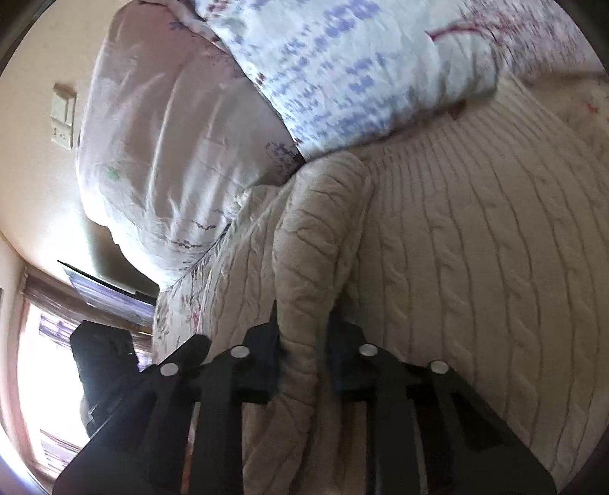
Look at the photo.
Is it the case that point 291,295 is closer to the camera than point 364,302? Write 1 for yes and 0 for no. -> 1
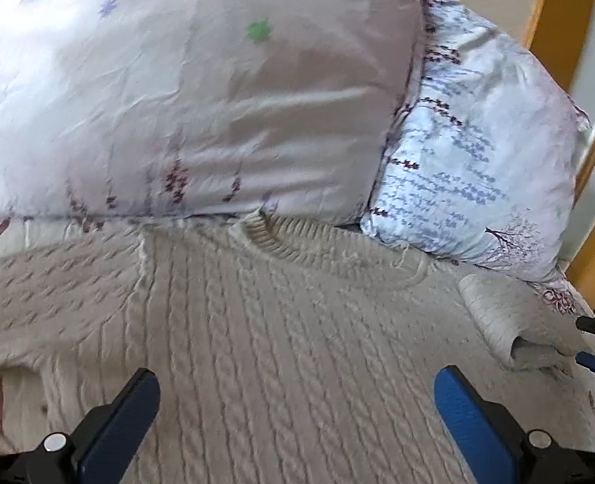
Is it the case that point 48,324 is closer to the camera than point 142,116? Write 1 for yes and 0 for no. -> 1
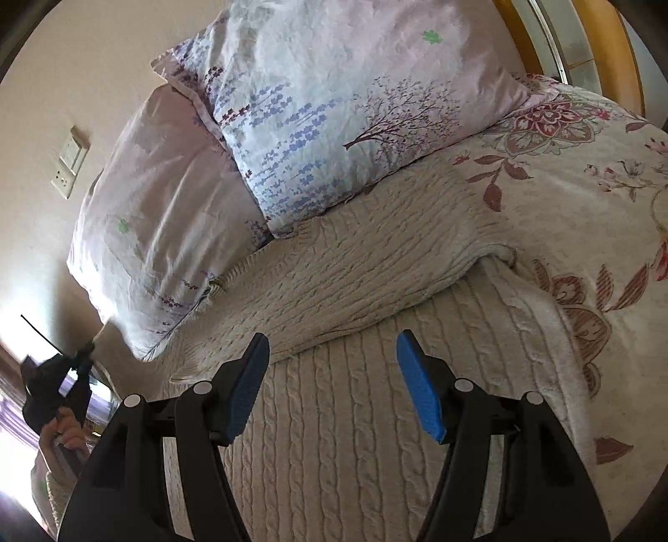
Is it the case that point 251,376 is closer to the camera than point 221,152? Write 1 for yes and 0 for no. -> 1
